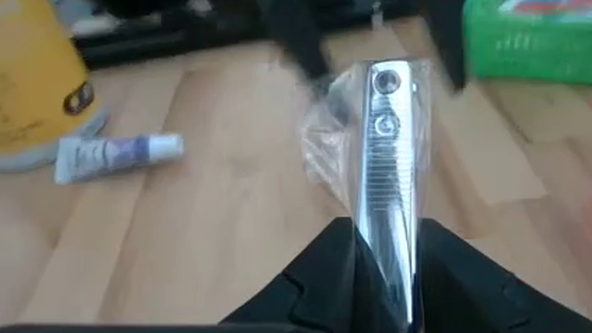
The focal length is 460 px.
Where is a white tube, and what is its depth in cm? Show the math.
Pixel: (91, 157)
Edges: (56, 161), (177, 157)
Apparent span = sqrt((177 - 56)**2 + (161 - 157)**2) = 121 px
Actual span ~ 9.3 cm
Distance = focal length * actual span / apparent span = 460 * 9.3 / 121 = 35.4 cm
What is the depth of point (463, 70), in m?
0.125
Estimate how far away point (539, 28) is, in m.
0.351
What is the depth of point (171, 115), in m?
0.411
